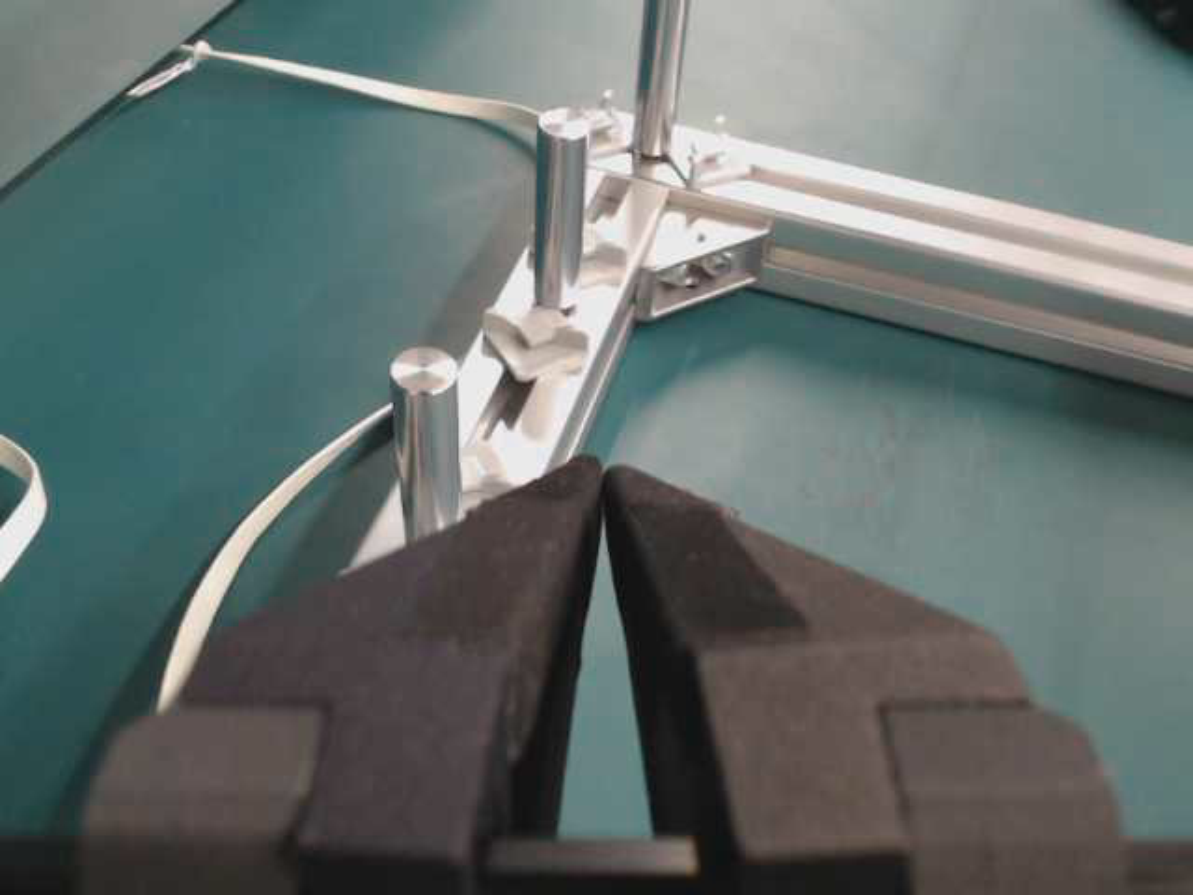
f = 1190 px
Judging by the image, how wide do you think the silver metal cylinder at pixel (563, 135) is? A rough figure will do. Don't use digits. one centimetre
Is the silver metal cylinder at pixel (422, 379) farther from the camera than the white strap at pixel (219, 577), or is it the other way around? the white strap
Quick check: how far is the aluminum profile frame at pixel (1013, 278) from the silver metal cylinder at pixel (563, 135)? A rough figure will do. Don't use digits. fourteen centimetres
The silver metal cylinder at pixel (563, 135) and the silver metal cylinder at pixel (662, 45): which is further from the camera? the silver metal cylinder at pixel (662, 45)
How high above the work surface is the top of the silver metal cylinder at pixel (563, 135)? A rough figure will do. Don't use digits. eight centimetres
